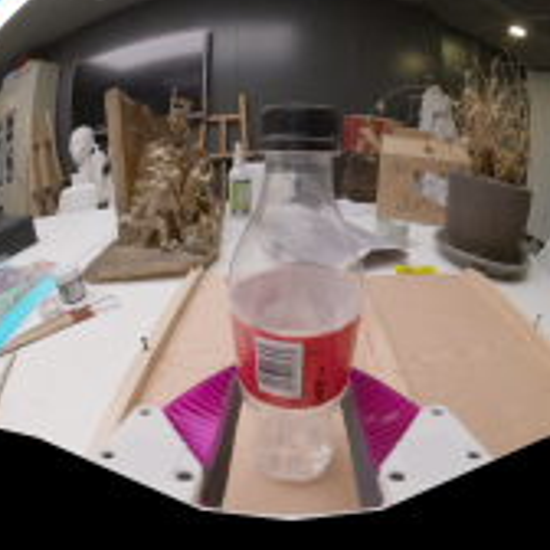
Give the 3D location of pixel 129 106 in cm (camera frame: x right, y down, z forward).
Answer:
(-35.4, -39.0, 52.2)

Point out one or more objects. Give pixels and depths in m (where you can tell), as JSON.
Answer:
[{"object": "red label", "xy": [293, 351], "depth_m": 0.101}, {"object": "pale wooden tabletop", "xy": [482, 355], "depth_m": 0.288}, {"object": "clear plastic bottle", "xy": [293, 306]}, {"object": "potted plant", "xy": [489, 198], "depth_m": 0.431}]

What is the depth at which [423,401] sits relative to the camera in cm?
24.5

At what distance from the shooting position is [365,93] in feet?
6.813

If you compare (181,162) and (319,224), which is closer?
(319,224)

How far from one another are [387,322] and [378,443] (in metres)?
0.318

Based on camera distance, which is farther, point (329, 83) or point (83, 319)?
point (329, 83)

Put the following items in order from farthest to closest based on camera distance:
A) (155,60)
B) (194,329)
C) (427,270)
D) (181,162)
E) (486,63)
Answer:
(486,63), (155,60), (181,162), (427,270), (194,329)

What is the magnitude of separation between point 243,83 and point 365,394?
2.551 metres

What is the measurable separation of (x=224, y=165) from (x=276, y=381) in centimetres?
245.1

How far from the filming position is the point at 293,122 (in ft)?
0.273

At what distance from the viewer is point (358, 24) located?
1759 millimetres

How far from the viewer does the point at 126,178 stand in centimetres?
54.5

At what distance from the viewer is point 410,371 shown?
0.287 m

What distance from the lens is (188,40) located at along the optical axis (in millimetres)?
1742

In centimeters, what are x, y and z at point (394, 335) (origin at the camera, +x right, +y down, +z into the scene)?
(15.5, 8.1, 34.7)

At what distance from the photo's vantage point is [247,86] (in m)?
2.034

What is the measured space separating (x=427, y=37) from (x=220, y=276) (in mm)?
3143
